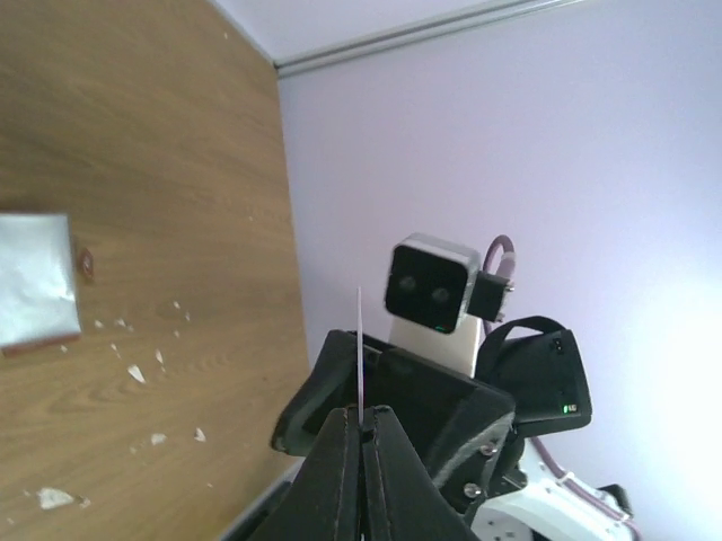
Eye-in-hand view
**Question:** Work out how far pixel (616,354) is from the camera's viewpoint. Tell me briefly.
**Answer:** The distance from the camera to pixel (616,354) is 0.723 metres.

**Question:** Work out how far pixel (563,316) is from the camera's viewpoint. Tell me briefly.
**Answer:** The distance from the camera to pixel (563,316) is 0.744 metres.

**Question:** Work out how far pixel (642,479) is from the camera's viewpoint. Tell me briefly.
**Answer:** The distance from the camera to pixel (642,479) is 0.724 metres.

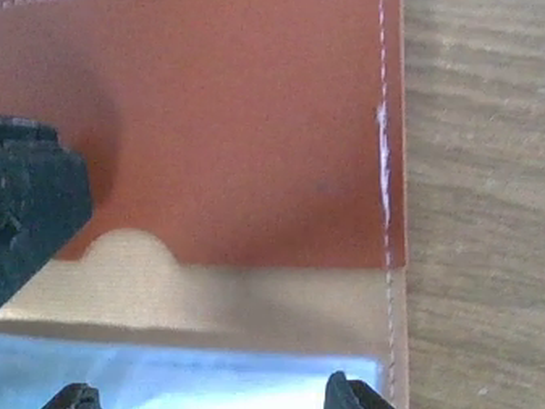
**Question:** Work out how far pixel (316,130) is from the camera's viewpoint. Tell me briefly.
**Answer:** The distance from the camera to pixel (316,130) is 0.113 metres.

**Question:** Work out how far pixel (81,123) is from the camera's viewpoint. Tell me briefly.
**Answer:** The distance from the camera to pixel (81,123) is 0.126 metres.

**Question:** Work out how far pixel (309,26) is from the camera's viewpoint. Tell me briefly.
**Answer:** The distance from the camera to pixel (309,26) is 0.113 metres.

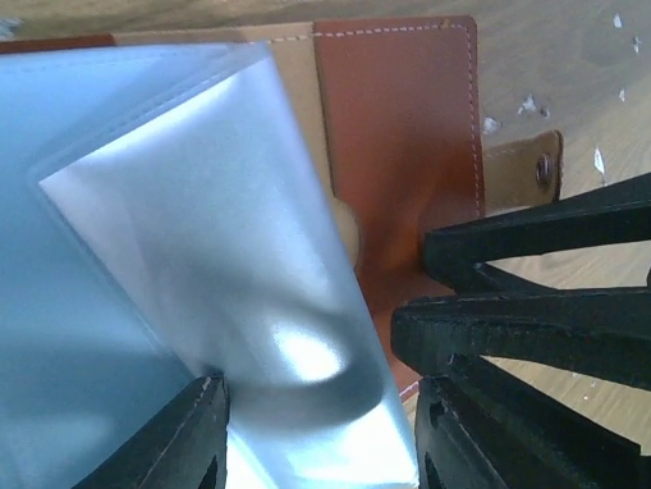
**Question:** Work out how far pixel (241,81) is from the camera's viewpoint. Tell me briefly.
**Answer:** The distance from the camera to pixel (241,81) is 0.090 metres.

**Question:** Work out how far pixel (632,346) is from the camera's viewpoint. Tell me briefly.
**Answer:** The distance from the camera to pixel (632,346) is 0.084 metres.

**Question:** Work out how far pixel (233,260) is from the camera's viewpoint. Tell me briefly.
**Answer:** The distance from the camera to pixel (233,260) is 0.095 metres.

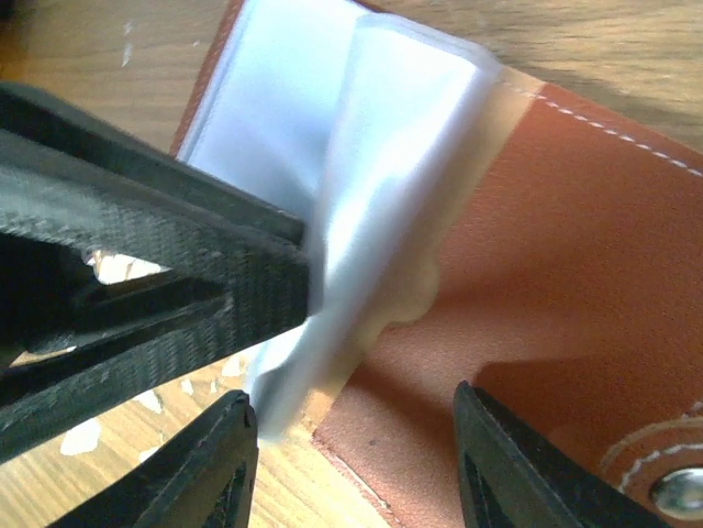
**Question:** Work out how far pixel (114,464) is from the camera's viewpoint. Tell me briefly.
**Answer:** The distance from the camera to pixel (114,464) is 0.177 metres.

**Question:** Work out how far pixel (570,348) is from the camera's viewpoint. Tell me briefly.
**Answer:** The distance from the camera to pixel (570,348) is 0.088 metres.

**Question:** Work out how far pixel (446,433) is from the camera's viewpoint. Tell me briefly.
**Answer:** The distance from the camera to pixel (446,433) is 0.102 metres.

